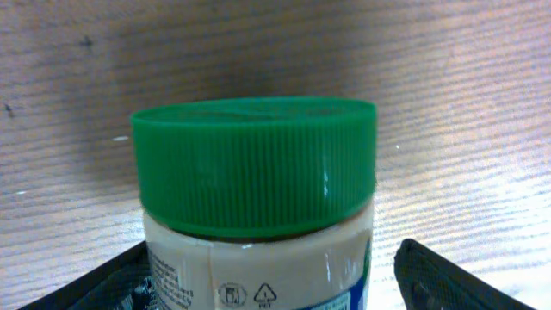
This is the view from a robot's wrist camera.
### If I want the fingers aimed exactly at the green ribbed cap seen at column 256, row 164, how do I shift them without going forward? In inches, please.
Move the gripper 0.1 inches left and 1.7 inches up.

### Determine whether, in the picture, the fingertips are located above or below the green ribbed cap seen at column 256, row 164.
In the picture, the fingertips are below the green ribbed cap seen at column 256, row 164.

